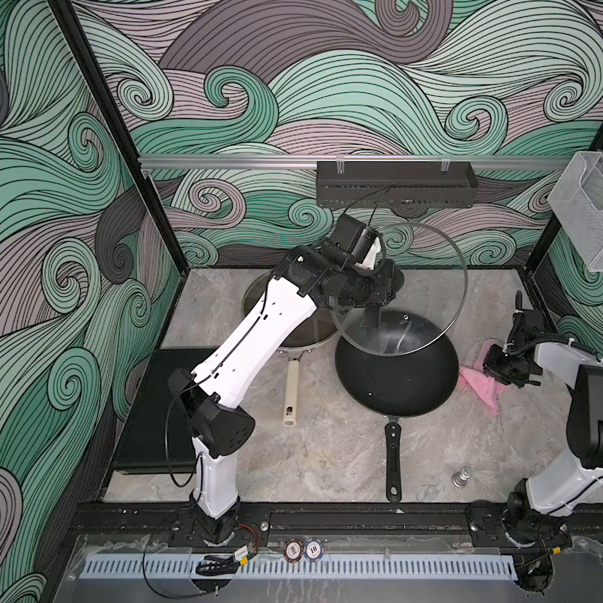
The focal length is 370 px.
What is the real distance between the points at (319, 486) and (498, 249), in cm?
92.5
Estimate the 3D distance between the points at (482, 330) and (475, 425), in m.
0.298
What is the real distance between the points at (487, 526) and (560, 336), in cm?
41.2
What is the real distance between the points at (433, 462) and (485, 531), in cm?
15.8
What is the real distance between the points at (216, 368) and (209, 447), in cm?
12.2
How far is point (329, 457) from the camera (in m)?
0.841
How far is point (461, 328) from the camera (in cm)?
108.2
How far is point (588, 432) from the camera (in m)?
0.479
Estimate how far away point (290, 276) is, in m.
0.514
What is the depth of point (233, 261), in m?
1.273
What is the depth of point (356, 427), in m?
0.887
